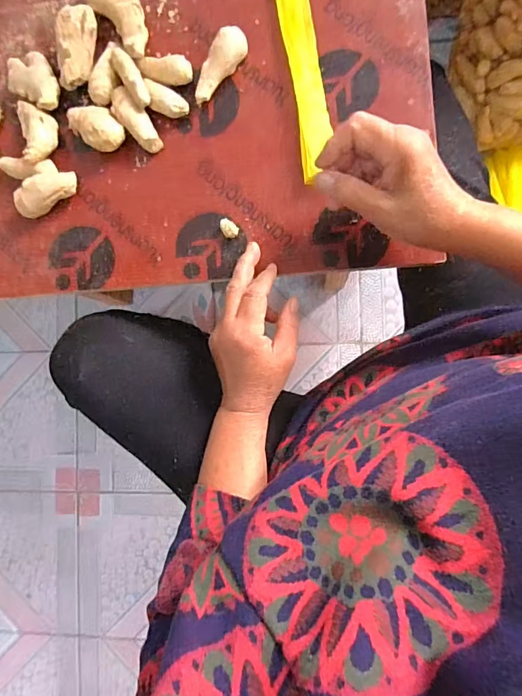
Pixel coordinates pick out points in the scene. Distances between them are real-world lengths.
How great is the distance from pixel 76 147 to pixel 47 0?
0.174 metres

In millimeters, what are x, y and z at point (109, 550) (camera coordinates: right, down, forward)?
(-320, 429, 904)

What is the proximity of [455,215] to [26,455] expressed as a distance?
971 mm

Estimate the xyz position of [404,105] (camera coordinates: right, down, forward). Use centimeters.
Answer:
(13.7, -23.1, 40.7)

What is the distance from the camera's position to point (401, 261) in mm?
401

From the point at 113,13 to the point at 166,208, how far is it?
0.658 feet

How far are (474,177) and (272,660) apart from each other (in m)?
0.511

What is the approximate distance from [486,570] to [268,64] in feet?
1.498

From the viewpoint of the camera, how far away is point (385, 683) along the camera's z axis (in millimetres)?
168

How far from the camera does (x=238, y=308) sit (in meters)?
0.388

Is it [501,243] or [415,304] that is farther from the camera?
[415,304]

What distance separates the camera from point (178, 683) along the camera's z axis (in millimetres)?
197

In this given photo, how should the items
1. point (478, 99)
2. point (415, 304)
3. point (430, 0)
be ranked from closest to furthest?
point (415, 304) → point (478, 99) → point (430, 0)

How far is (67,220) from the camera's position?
447 millimetres

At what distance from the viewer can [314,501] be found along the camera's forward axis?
222mm

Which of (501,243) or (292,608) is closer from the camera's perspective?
(292,608)

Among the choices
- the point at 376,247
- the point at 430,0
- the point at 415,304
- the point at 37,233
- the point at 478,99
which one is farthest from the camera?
the point at 430,0

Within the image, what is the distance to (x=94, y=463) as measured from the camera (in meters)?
0.917

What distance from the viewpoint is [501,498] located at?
190mm

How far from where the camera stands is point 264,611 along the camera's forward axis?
0.212 m

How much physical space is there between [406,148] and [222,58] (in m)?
0.223

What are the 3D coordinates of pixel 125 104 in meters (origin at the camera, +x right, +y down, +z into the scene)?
(-0.132, -0.237, 0.415)
